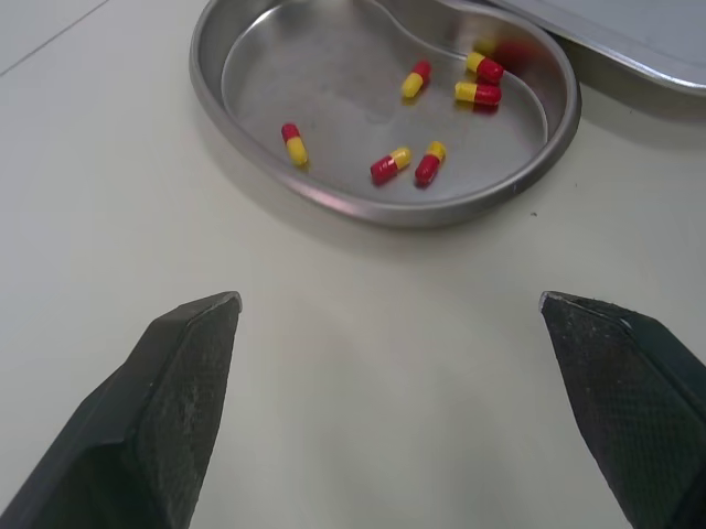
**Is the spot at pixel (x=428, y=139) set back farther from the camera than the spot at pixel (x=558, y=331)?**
yep

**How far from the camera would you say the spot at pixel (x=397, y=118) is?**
~20.4 cm

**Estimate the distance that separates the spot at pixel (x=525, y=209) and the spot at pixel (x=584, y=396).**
~10.0 cm

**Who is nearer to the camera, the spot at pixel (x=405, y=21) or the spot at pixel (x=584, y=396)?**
the spot at pixel (x=584, y=396)

